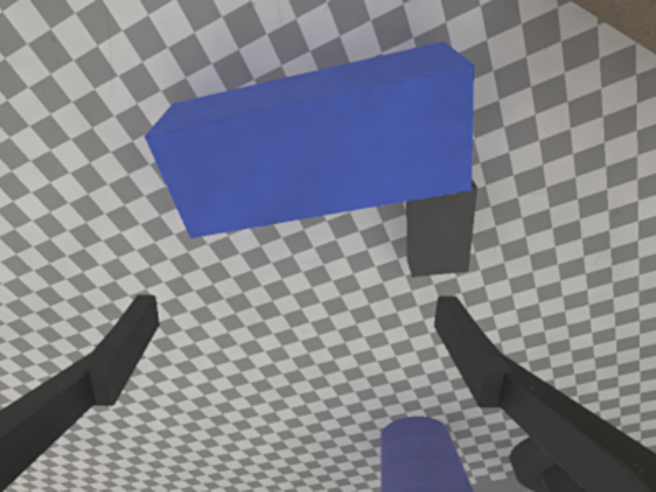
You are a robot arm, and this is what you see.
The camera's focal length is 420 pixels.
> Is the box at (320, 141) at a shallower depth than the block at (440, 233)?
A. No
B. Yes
B
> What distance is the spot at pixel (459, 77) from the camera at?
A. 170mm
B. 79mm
A
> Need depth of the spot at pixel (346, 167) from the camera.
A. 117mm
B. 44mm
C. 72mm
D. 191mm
D
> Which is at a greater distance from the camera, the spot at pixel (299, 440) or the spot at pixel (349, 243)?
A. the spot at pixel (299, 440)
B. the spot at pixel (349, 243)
A
